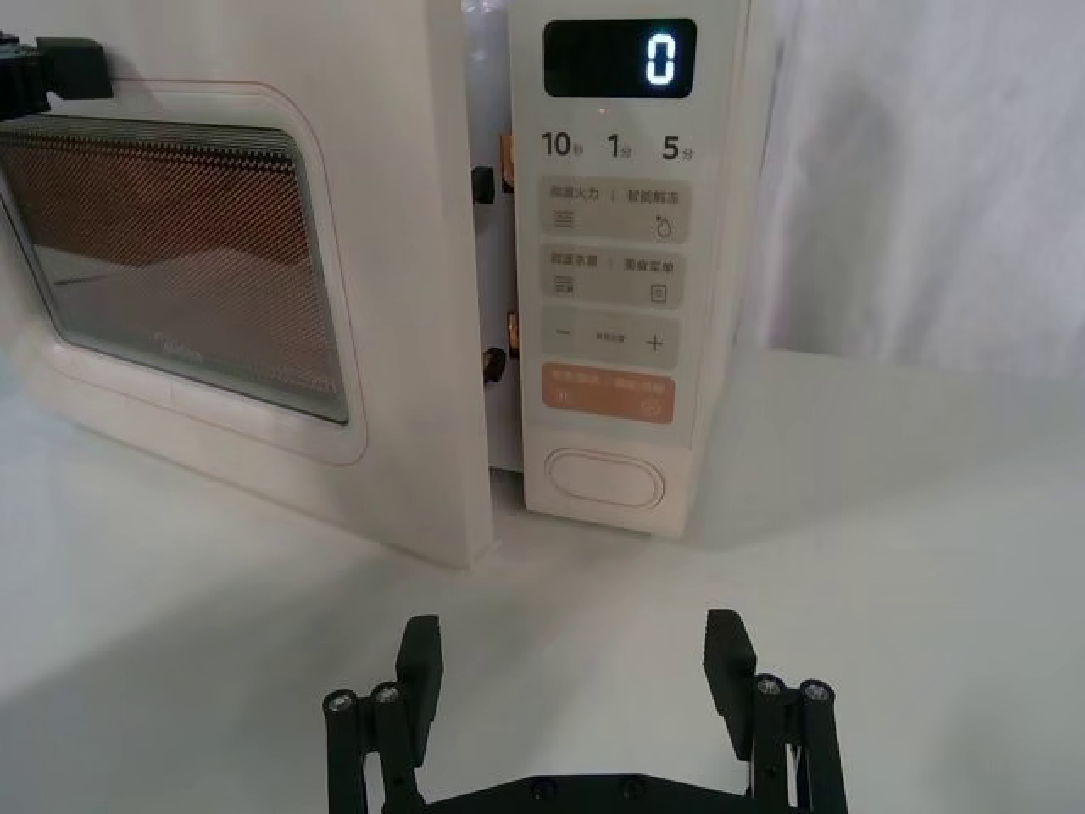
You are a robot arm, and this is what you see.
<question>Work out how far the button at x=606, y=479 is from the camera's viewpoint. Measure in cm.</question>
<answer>31 centimetres.</answer>
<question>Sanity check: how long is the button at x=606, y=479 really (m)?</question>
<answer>0.06 metres.</answer>
